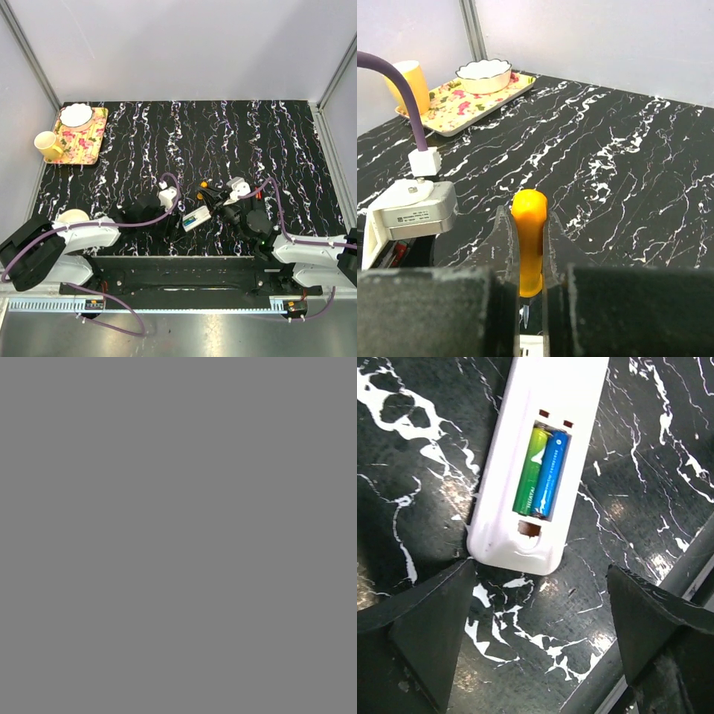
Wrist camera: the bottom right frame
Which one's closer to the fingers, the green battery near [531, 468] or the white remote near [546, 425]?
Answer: The green battery.
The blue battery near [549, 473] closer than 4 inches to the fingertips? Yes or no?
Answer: Yes.
